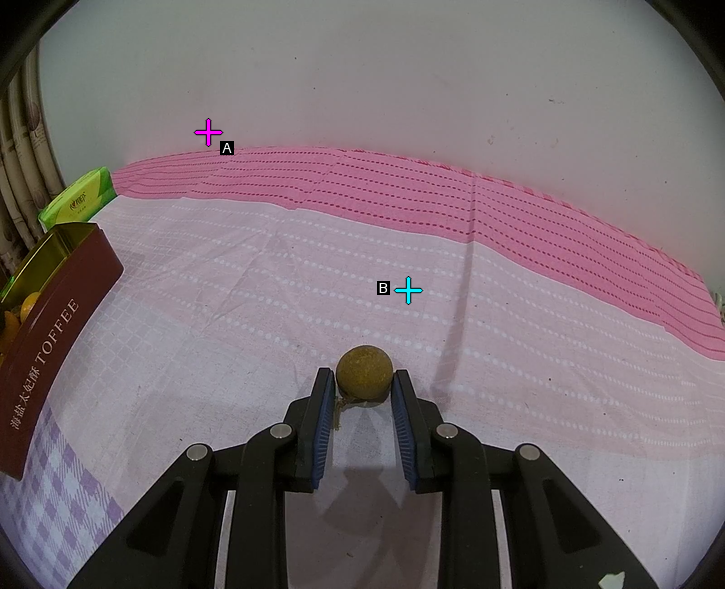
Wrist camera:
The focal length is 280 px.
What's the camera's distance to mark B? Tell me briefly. About 16.5 cm.
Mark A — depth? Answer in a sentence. That's 33.0 cm.
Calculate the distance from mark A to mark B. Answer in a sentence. The distance is about 41.5 cm.
